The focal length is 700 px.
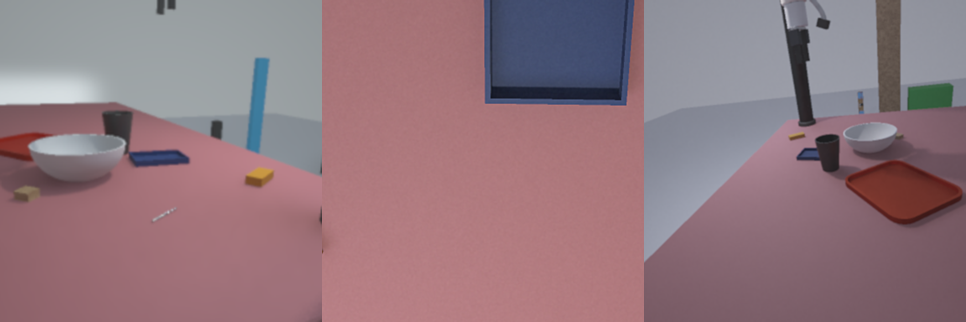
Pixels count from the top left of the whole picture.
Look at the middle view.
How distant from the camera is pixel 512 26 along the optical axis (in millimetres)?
391

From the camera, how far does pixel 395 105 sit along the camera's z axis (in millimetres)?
416

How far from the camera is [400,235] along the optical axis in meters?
0.45

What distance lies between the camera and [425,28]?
0.40m

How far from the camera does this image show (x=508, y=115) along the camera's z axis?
16.33 inches

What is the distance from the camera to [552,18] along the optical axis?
15.27 inches

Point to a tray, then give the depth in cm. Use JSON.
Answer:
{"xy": [558, 30], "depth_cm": 39.0}

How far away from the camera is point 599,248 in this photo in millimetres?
446

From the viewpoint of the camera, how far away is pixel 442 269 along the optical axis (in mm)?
459

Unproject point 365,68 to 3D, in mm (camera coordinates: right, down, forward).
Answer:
(-68, -53, 409)
